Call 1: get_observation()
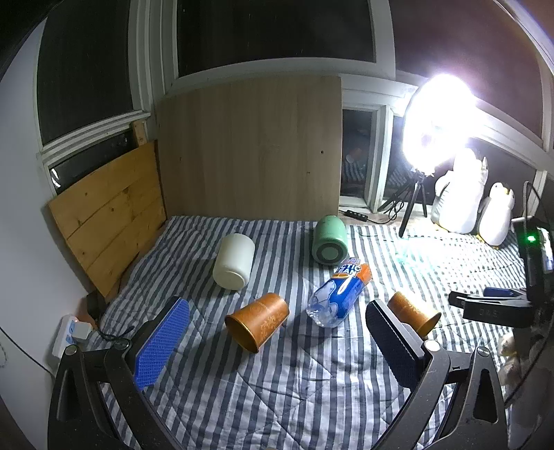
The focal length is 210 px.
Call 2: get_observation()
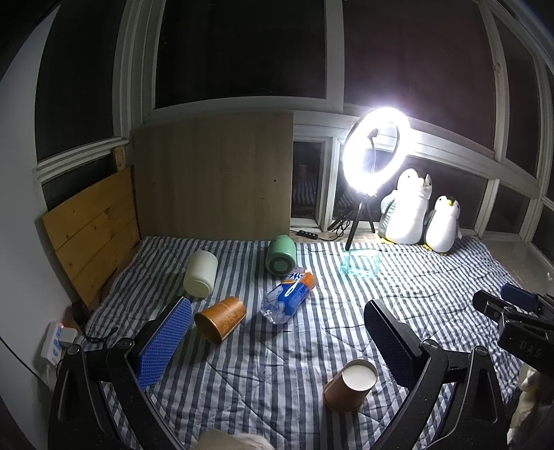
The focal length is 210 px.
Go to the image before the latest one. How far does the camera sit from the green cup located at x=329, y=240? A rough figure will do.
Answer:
I'd estimate 42 cm.
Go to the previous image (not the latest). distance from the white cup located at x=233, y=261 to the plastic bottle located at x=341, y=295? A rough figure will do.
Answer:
Estimated: 20 cm.
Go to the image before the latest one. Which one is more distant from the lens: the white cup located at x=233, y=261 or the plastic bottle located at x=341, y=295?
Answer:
the white cup
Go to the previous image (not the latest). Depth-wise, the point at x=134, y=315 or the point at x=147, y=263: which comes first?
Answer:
That would be the point at x=134, y=315.
